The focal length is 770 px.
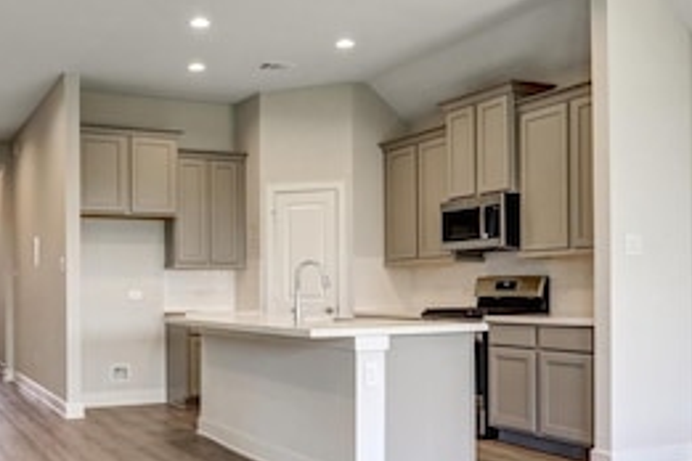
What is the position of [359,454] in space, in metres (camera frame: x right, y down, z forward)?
(0.05, 1.13, 3.83)

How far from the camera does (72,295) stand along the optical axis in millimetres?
6120

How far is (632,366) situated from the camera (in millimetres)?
4764

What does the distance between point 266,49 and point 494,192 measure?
2.05 m

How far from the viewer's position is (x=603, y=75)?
485cm

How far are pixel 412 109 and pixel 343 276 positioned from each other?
1.65m

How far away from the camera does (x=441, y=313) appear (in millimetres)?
6279

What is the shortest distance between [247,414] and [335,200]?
2845mm

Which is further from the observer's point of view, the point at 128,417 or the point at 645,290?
the point at 128,417

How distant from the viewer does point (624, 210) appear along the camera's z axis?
189 inches

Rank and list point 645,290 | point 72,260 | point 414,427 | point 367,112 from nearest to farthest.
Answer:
point 414,427 < point 645,290 < point 72,260 < point 367,112

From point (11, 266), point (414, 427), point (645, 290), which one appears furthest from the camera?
point (11, 266)

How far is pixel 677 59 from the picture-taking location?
16.8ft

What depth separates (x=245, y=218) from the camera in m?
7.46

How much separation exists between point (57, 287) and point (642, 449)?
15.2 ft

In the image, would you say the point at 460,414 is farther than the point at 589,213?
No

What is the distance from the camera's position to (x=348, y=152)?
7220mm

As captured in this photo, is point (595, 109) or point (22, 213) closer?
point (595, 109)

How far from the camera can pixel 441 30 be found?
19.3 feet

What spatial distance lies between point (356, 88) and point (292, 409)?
3753mm

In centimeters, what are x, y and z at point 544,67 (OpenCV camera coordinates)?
(138, -115, 594)

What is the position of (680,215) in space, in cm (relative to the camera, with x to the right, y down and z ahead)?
(199, -6, 507)

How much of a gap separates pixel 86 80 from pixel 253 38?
73.6 inches
